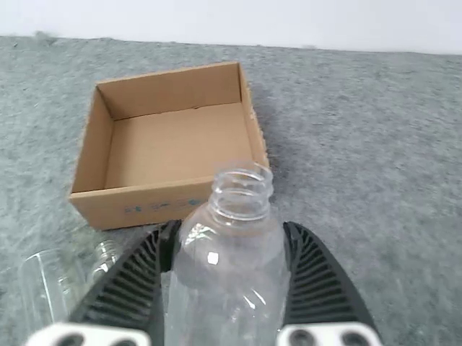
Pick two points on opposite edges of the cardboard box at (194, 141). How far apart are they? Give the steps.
Physical size ≈ 16.5 cm
Edge pixels: (78, 160), (259, 131)
Size in the image = √((259 - 78)² + (160 - 131)²) = 183 px
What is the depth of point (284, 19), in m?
0.448
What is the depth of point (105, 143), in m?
0.354
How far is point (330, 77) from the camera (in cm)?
40.3
